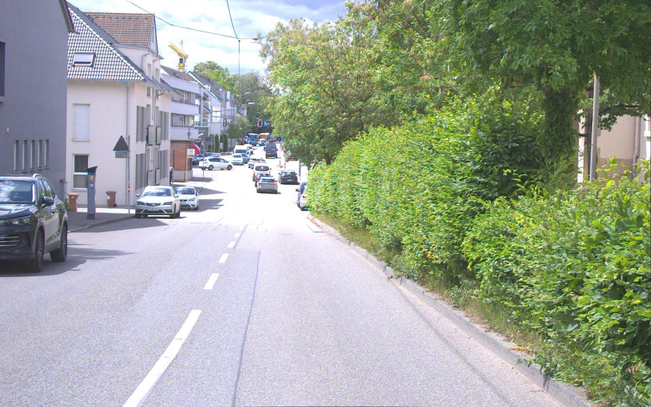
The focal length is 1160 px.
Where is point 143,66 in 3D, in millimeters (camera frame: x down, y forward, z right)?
(-7769, 68237, -10540)

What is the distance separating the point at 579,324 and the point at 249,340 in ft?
12.5

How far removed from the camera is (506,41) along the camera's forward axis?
41.8ft

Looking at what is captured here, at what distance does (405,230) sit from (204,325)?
807 centimetres

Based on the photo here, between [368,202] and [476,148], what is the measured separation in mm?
14820

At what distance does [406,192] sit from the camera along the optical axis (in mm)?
18725

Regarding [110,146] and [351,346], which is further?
[110,146]

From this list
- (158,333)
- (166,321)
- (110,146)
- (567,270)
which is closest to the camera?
(567,270)

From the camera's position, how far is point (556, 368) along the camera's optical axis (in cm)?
872

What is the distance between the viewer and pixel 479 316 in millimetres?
12705

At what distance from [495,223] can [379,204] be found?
41.3 feet

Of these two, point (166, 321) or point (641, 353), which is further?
point (166, 321)

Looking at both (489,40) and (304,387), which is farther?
(489,40)

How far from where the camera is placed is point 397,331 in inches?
487

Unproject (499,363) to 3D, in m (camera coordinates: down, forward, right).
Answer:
(1.43, 10.21, 1.55)

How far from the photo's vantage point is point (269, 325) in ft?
40.1

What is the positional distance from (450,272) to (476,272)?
1.23 meters

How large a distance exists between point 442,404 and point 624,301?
1.59m

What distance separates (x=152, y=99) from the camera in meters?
71.9

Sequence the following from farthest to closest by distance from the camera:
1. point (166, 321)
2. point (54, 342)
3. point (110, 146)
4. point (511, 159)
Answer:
point (110, 146) > point (511, 159) > point (166, 321) > point (54, 342)

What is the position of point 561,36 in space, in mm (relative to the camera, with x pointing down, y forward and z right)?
(-1556, 11192, 2297)

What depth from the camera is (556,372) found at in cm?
875

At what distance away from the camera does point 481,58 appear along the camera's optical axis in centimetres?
1252
